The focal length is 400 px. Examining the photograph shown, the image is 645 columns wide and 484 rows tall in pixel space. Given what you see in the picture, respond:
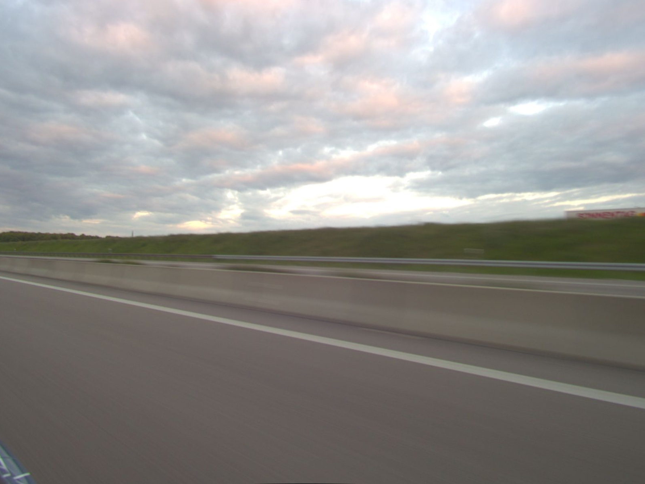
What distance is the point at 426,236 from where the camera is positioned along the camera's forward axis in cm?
3270

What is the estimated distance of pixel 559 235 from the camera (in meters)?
26.6

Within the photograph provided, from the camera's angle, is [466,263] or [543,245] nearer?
[466,263]

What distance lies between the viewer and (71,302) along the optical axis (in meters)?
11.0

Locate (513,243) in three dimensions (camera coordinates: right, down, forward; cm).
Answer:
(1297, 5, 2788)

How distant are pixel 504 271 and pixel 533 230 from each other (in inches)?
198

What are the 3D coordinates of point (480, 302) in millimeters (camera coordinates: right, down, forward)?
(2305, 859, 5977)

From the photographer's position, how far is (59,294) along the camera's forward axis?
42.3 feet

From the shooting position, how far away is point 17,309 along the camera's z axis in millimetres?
9791

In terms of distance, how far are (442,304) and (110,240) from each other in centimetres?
7679

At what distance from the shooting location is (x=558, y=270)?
23485 mm

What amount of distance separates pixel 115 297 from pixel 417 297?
30.9 feet

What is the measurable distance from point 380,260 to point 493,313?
85.6 feet

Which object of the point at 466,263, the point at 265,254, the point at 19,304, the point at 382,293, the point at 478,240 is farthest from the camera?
the point at 265,254

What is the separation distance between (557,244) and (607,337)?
2377 cm

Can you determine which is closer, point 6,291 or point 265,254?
point 6,291

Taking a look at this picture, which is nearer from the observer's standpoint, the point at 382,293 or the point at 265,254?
the point at 382,293

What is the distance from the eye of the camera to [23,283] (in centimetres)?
1684

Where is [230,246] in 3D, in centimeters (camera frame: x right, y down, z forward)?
(-1075, 54, 4675)

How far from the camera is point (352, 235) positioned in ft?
124

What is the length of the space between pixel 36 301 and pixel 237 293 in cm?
628

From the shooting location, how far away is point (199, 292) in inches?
412

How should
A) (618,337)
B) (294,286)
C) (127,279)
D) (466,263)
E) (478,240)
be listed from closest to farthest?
(618,337)
(294,286)
(127,279)
(466,263)
(478,240)
